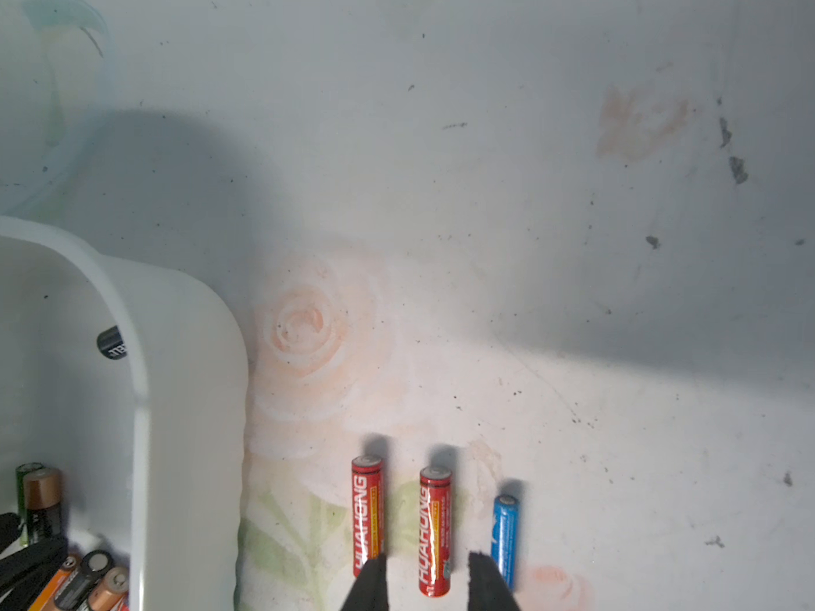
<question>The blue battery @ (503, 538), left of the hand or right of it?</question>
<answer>right</answer>
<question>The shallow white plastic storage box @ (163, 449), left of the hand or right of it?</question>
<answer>left</answer>
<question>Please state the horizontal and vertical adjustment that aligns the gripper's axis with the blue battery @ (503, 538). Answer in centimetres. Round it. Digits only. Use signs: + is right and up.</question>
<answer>(4, -5)</answer>
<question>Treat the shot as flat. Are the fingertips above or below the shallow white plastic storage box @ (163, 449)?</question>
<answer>below</answer>
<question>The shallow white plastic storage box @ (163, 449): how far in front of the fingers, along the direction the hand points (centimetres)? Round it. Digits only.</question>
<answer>4</answer>
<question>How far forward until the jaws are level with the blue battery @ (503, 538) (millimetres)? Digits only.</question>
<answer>45</answer>
